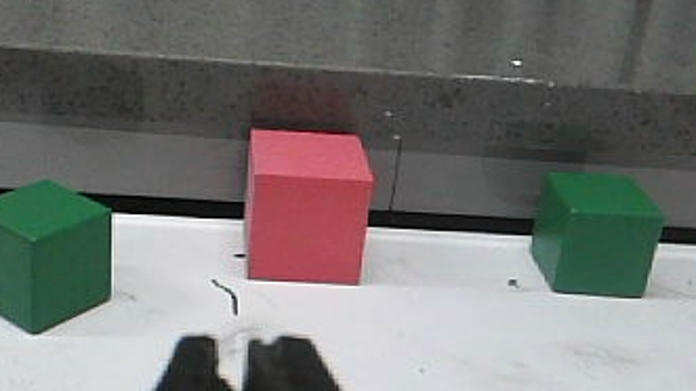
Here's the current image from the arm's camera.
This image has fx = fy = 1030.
A grasp on the red cube at (308, 190) requires a jaw opening of about 6.0 centimetres.
From the viewpoint of this photo, the red cube at (308, 190) is 50.6 centimetres away.
